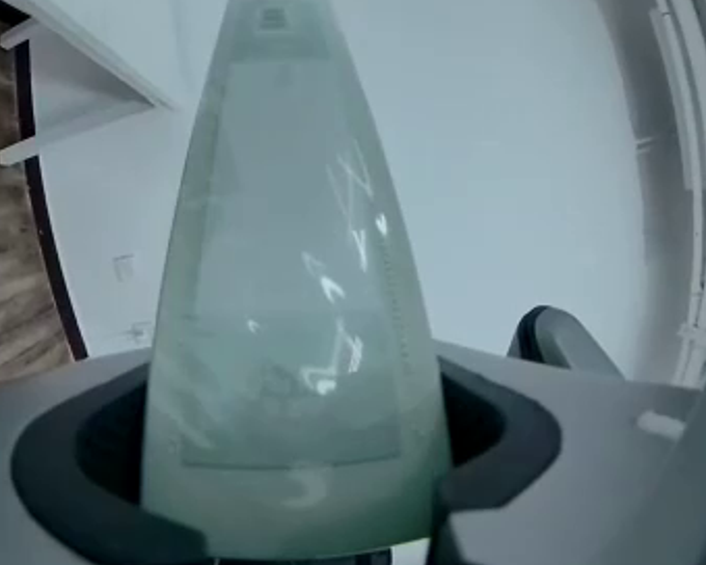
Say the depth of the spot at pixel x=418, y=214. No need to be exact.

Approximately 1027 millimetres.

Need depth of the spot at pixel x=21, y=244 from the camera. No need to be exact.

Approximately 734 millimetres.

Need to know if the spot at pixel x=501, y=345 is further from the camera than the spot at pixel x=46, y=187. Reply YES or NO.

YES.

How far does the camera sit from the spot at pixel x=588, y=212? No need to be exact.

Approximately 1180 millimetres.

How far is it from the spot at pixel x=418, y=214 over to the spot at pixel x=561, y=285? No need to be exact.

Approximately 737 millimetres.

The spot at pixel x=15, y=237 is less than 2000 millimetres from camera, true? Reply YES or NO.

YES.

